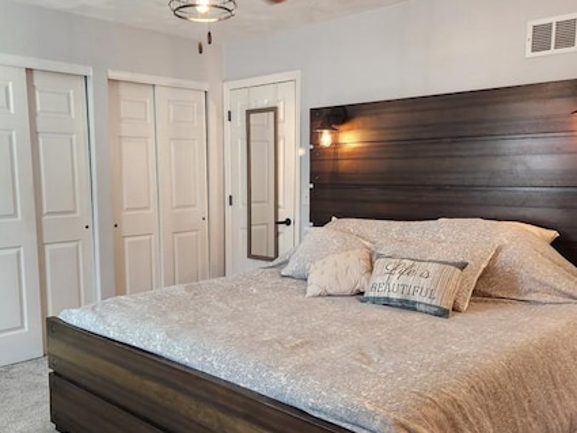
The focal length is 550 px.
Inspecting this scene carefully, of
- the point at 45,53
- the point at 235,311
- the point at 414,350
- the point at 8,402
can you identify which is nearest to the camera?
the point at 414,350

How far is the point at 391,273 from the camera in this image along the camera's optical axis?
107 inches

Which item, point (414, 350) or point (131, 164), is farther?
point (131, 164)

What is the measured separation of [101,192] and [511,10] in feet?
9.59

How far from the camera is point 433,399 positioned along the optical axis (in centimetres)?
158

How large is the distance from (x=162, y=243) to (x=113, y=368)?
2.27 meters

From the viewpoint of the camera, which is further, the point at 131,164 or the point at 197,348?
the point at 131,164

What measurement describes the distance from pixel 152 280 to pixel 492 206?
2.65 metres

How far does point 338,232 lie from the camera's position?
3.41 metres

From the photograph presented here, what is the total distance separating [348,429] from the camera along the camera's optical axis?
5.03 feet

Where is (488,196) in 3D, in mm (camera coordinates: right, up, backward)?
(1148, 112, -3277)

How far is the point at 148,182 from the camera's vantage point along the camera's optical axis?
441cm

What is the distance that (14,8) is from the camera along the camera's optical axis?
3.52 m

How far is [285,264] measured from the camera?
366 cm

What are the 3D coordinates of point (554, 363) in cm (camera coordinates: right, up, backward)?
(100, -56, -212)

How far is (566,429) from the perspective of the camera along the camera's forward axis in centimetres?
206

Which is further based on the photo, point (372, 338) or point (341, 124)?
point (341, 124)

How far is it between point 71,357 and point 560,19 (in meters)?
3.08

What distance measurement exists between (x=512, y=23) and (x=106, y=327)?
2751 mm

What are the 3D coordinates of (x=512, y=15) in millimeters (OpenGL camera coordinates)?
(1254, 1124, -3266)

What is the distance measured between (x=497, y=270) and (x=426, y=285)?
0.47 meters

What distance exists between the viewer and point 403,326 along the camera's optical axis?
2295 millimetres

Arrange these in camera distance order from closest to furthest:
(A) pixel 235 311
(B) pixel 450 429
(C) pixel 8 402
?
(B) pixel 450 429 → (A) pixel 235 311 → (C) pixel 8 402
